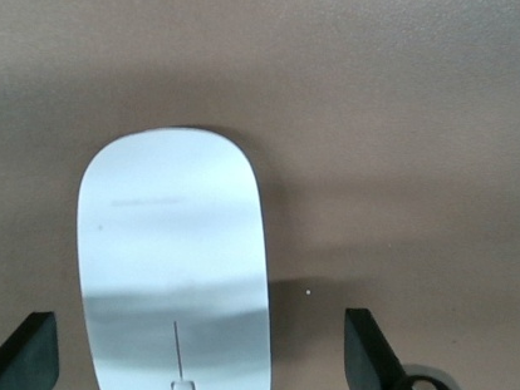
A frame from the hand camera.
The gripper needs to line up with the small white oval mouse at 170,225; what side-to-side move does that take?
Looks like 1.0cm to the left.
